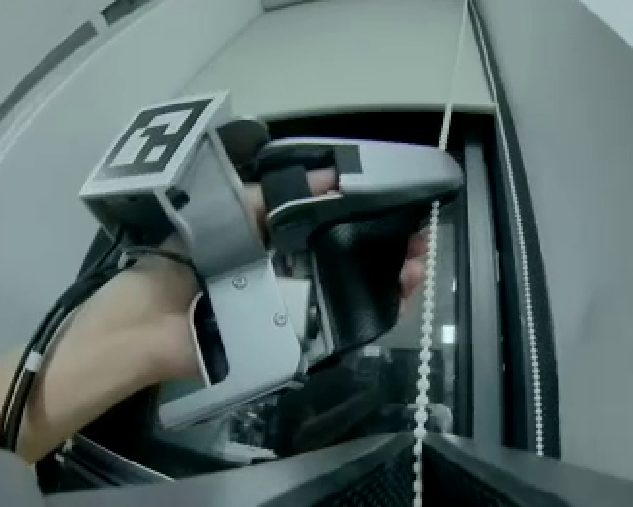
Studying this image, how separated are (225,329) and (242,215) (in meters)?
0.047

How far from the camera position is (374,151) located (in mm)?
148

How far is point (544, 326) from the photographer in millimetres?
251

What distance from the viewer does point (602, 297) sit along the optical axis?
161mm

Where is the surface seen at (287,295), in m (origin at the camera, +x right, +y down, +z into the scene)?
(-0.013, 0.018, 0.133)

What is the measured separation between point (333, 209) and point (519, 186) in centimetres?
34.4

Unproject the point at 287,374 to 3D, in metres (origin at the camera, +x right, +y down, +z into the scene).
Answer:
(-0.013, 0.048, 0.115)

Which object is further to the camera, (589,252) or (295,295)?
(589,252)

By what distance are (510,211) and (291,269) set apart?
0.315 meters

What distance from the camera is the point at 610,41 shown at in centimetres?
13.0

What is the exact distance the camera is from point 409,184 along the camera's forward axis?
0.145 m

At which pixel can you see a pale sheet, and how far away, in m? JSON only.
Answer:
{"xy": [335, 57], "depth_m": 0.635}

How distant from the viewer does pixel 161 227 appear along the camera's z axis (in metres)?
0.154

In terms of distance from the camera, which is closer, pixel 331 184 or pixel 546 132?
pixel 331 184

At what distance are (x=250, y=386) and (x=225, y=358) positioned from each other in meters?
0.023

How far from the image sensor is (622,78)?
12.4cm

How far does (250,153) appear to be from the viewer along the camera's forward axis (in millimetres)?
154

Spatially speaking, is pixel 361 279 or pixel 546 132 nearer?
pixel 361 279
